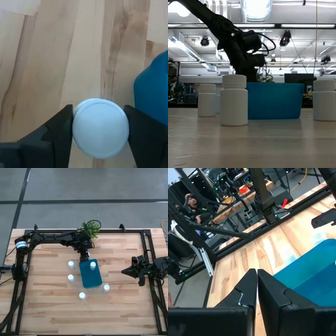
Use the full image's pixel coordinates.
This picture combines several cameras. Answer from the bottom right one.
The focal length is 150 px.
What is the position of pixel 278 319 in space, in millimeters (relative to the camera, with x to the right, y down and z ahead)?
(11, 29, 66)

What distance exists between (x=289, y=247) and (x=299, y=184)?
3.501 m

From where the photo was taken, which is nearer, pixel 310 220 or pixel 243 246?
pixel 310 220

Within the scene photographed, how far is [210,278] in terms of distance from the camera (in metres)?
0.704

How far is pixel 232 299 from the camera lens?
6.4 centimetres

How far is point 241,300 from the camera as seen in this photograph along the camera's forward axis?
63 mm

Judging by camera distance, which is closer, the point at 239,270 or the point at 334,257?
the point at 334,257

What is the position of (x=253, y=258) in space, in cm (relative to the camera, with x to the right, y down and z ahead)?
(0.6, 2.6, 63.0)

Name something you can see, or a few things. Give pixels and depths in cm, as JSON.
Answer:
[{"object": "table", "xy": [246, 261], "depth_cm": 64.3}]

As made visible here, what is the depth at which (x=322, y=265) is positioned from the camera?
39.8cm

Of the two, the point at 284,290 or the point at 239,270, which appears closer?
the point at 284,290

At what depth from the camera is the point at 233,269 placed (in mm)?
646

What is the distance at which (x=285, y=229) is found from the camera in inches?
26.27

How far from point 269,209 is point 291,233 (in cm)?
17.0

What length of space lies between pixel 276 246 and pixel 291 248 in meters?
0.076

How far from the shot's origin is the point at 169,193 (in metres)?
3.377

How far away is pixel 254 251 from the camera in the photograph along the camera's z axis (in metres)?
0.673

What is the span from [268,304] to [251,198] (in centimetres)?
174.6
